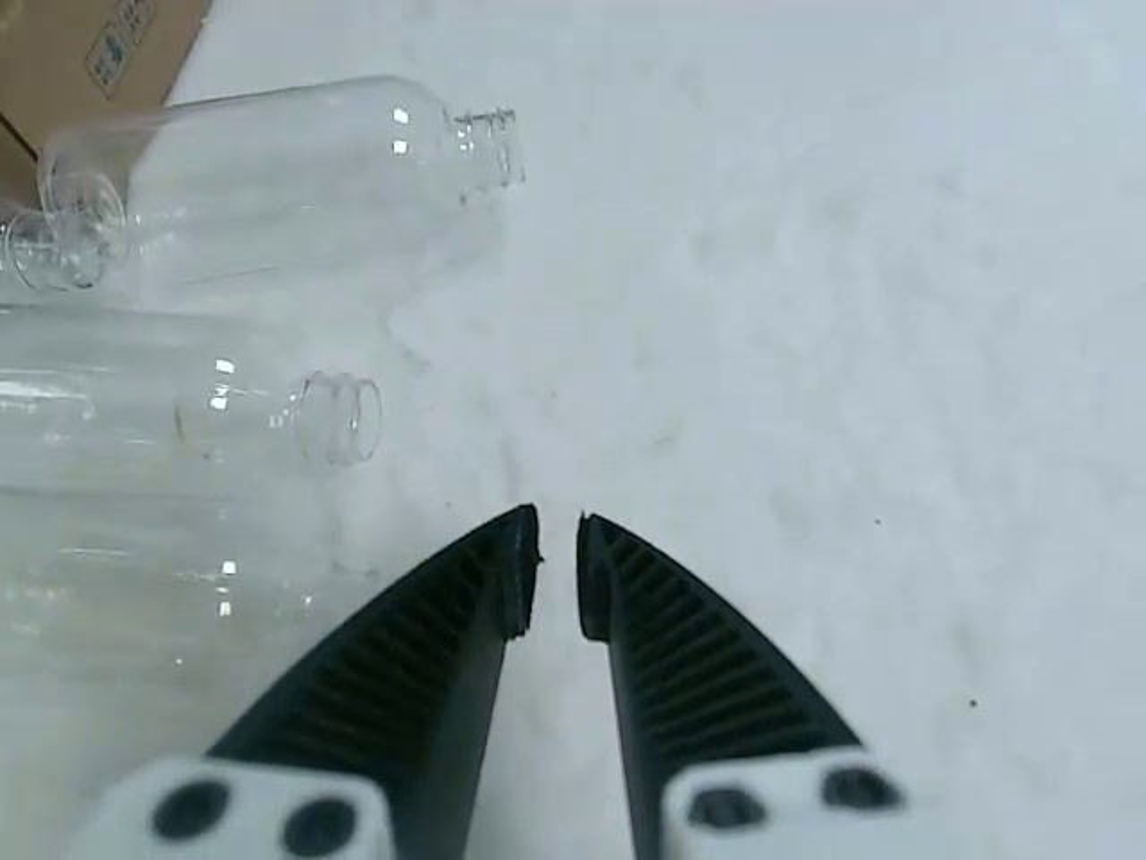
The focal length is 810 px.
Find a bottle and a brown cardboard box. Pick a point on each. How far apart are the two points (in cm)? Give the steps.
Bottle: at (205, 192), depth ~ 22.8 cm
Brown cardboard box: at (81, 61), depth ~ 22.2 cm
Offset across the image ~ 4.7 cm
Depth offset = 22.8 - 22.2 = 0.6 cm
Straight-line distance = sqrt(offset across the image**2 + depth offset**2) = sqrt(4.7**2 + 0.6**2) = 4.7 cm
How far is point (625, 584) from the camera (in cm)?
11.9
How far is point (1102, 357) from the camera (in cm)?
19.3
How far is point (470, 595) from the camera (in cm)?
11.5
